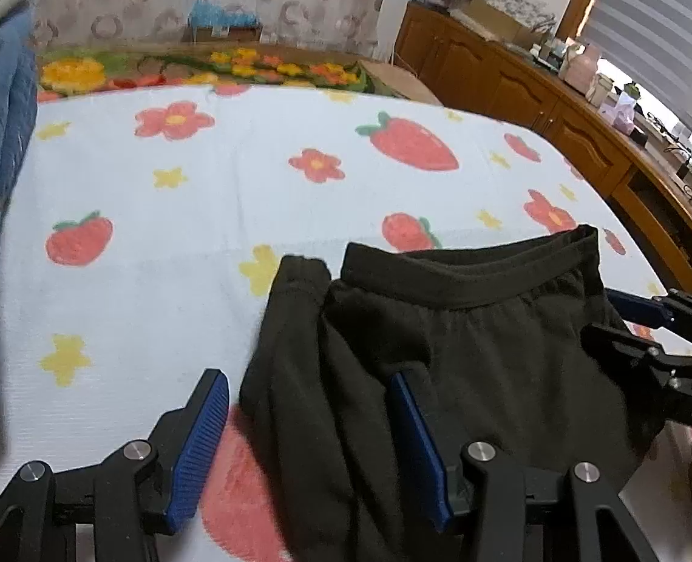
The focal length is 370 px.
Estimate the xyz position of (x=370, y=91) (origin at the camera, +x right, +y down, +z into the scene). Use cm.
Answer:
(8.5, -57.1, 103.8)

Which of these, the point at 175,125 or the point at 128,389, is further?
the point at 175,125

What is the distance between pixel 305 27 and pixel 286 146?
6.007ft

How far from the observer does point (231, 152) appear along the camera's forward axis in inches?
8.02

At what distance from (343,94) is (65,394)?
296 millimetres

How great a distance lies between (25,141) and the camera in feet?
0.496

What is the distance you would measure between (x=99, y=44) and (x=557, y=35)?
2221 millimetres

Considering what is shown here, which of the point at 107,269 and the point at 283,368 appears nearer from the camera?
the point at 283,368

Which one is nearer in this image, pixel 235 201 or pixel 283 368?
pixel 283 368

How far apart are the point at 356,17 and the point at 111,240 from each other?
2027 millimetres

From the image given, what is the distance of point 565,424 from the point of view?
0.435 feet

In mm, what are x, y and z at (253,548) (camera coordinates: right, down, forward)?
(-26, 81, 90)

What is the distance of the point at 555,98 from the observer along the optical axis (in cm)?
116.5

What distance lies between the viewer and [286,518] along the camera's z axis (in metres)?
0.100

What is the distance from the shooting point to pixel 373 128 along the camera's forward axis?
10.59 inches

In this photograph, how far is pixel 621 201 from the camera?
3.385 ft

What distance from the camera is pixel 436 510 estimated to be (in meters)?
0.065
